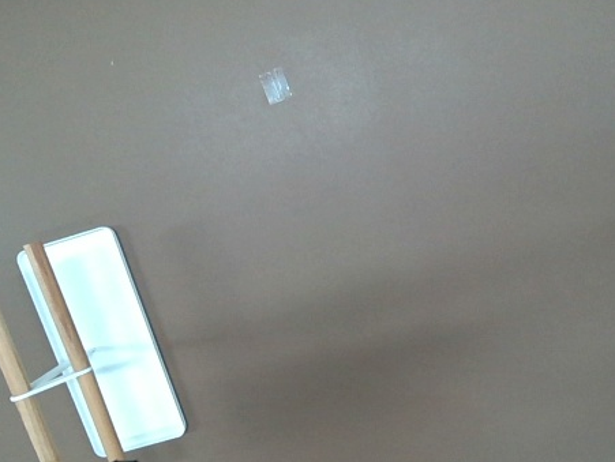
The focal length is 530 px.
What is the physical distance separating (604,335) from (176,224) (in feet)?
1.534

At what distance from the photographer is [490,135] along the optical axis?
1.739 ft

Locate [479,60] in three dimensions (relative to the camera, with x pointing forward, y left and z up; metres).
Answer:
(0.525, -0.169, 0.167)

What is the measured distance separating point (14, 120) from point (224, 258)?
252mm

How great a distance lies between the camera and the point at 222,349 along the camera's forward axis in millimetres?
564

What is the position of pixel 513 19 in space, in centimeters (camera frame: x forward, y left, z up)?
(52.0, -20.0, 20.5)

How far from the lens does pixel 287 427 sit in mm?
568

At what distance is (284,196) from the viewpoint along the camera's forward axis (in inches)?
21.52

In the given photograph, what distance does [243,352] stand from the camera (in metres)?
0.563

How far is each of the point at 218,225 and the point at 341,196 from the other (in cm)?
13.0

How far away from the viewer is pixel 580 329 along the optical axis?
0.541m

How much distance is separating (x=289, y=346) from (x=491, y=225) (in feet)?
0.808

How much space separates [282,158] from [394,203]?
0.122 m

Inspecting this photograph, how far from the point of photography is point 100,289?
56.1 centimetres

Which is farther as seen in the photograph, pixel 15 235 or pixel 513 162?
pixel 15 235

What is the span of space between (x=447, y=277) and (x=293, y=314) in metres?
0.166

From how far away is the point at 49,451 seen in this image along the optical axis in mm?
440

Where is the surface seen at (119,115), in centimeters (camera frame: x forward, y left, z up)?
(54.8, 18.8, 11.5)

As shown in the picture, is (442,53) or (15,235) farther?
(15,235)

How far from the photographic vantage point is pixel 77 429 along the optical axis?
1.903 feet
